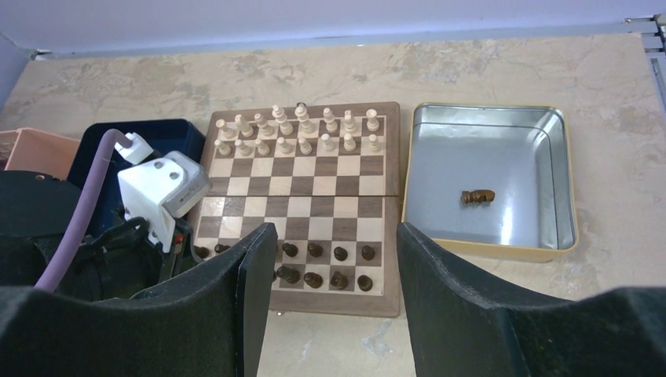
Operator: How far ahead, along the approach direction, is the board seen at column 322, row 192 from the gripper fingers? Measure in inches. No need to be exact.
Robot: Approx. 8 in.
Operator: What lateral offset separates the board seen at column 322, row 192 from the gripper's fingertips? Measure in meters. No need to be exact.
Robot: Approximately 0.02 m to the left.
